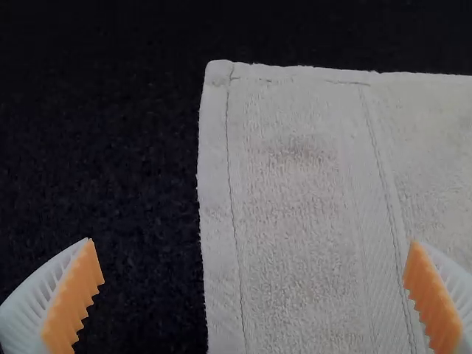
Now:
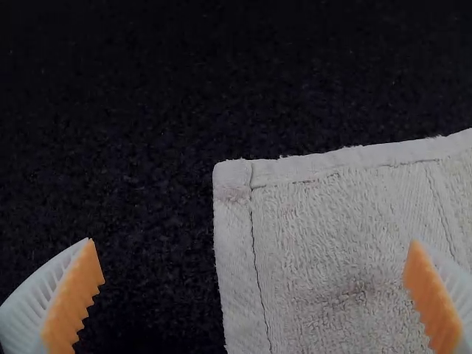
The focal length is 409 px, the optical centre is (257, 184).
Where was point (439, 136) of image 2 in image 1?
[374, 71]
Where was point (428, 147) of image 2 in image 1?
[363, 75]
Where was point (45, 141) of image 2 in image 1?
[88, 39]
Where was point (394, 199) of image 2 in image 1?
[331, 101]
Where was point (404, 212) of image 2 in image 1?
[337, 110]
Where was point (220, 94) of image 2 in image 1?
[218, 24]
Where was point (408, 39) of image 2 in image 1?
[363, 10]
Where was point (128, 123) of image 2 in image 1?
[152, 33]
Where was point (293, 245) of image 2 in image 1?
[253, 115]
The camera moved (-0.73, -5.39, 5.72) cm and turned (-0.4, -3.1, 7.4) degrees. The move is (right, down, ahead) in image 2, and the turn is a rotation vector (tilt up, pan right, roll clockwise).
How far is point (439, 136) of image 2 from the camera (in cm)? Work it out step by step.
Same point in image 1: (374, 71)
Lens distortion: too large to triangulate
Depth: about 15.2 cm
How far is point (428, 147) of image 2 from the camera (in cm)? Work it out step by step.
Same point in image 1: (363, 75)
Lens distortion: too large to triangulate
Depth: about 15.0 cm
